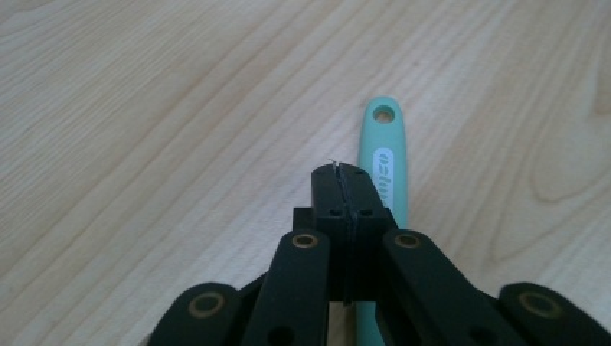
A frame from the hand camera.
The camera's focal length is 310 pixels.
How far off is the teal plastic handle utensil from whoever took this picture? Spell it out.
eleven centimetres
